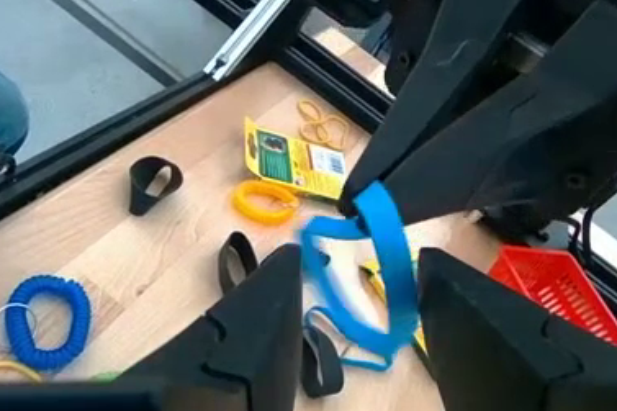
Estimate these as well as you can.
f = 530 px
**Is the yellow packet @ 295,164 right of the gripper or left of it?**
left

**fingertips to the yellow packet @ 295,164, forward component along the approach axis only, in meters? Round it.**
0.37 meters

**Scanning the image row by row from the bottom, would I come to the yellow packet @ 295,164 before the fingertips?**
no

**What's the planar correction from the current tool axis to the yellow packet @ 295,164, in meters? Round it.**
0.03 meters to the left and 0.10 meters down

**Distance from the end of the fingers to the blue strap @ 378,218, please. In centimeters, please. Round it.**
1 centimeter

